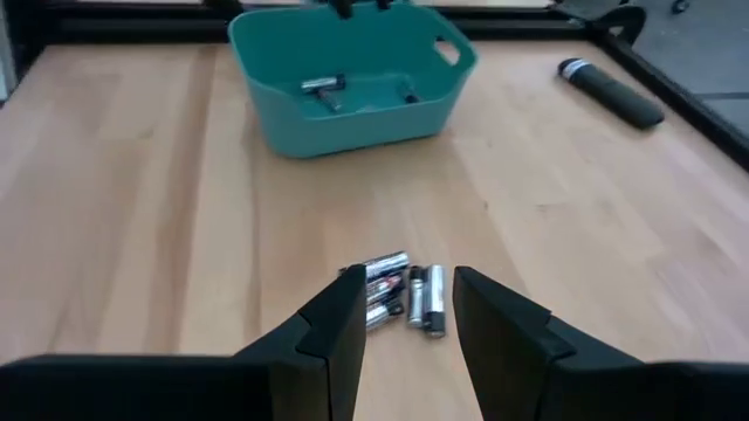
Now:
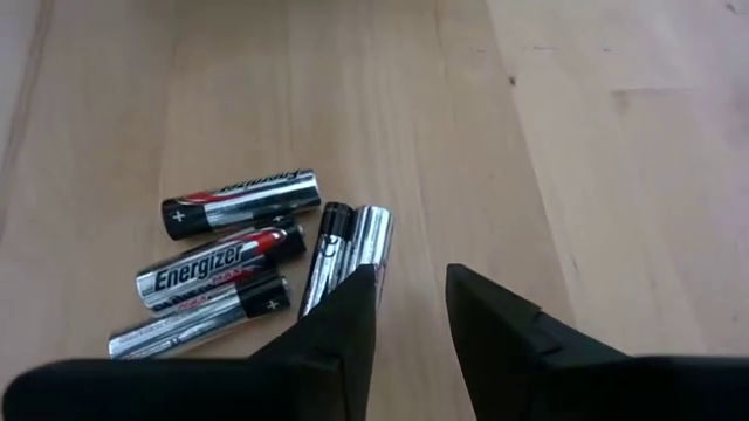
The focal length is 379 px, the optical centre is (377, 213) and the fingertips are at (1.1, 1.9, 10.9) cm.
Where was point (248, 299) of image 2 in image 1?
[389, 308]
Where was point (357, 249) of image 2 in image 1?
[431, 283]
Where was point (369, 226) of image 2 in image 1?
[434, 273]
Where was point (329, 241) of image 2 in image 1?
[416, 282]
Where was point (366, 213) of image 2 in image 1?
[431, 268]
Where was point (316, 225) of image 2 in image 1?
[408, 276]
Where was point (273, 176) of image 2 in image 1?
[385, 255]
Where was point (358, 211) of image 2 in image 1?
[427, 268]
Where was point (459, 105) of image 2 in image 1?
[462, 220]
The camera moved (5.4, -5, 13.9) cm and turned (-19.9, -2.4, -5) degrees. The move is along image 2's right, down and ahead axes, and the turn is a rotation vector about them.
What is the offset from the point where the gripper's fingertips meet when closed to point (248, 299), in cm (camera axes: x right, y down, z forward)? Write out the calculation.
Match in image 1: (389, 308)
Lens distortion: small
Without the rotation = (389, 308) rotated by (19.9, 2.4, 5) degrees = (402, 176)
Shift in x = 402 - 248 = 154 px
Pixels from centre = 402 - 377 = 25 px
Depth = (focal length × move right - pixels from centre × move ahead) / shift = (379 × 5.4 - 25 × 13.9) / 154 = (2046.6 - 347.5) / 154 = 1699.1 / 154 = 11.0 cm
Right of the camera = (x - centre x) × depth / focal length = (248 - 377) × 11.0 / 379 = -3.7 cm
Down from the camera = (y - centre y) × depth / focal length = (299 - 213) × 11.0 / 379 = 2.5 cm
From the fingertips = (right, down, depth) - fingertips = (-3.7, 2.5, 11.0) - (1.1, 1.9, 10.9) = (-4.8, 0.6, 0.1) cm
If I closed now, would that point be between the fingertips? maybe
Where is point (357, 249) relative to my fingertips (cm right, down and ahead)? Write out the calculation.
Match in image 1: (431, 283)
Lens distortion: small
Without the rotation = (431, 283) rotated by (19.9, 2.4, 5) degrees = (447, 155)
Shift in y = 155 - 249 = -94 px
Pixels from centre = 155 - 213 = -58 px
Depth = (focal length × move down - pixels from centre × move ahead) / shift = (379 × (-5) - (-58) × 13.9) / (-94) = (-1895 - (-806.2)) / (-94) = -1088.8 / (-94) = 11.6 cm
Right of the camera = (x - centre x) × depth / focal length = (357 - 377) × 11.6 / 379 = -0.6 cm
Down from the camera = (y - centre y) × depth / focal length = (249 - 213) × 11.6 / 379 = 1.1 cm
From the fingertips = (right, down, depth) - fingertips = (-0.6, 1.1, 11.6) - (1.1, 1.9, 10.9) = (-1.7, -0.8, 0.7) cm
If I closed now, would that point be between the fingertips? maybe
